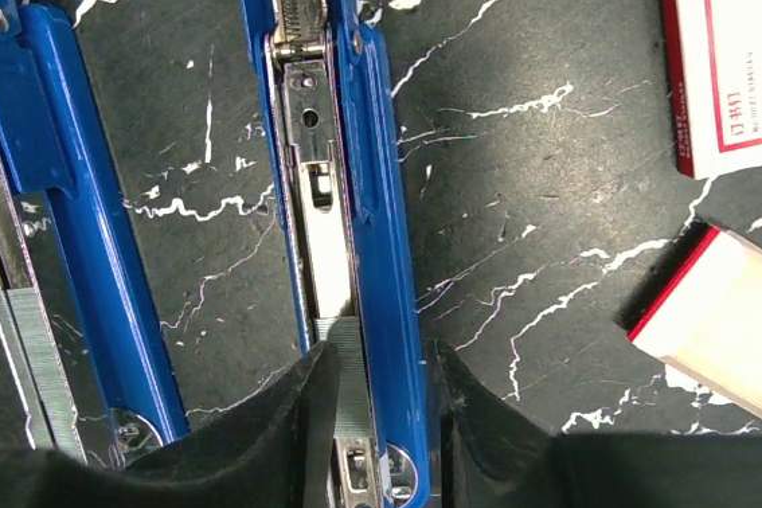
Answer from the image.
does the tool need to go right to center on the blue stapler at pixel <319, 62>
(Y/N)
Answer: N
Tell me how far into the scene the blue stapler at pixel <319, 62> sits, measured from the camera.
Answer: ~13.1cm
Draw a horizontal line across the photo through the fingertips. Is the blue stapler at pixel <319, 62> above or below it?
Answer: above
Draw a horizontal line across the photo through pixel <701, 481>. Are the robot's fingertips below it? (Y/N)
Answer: N
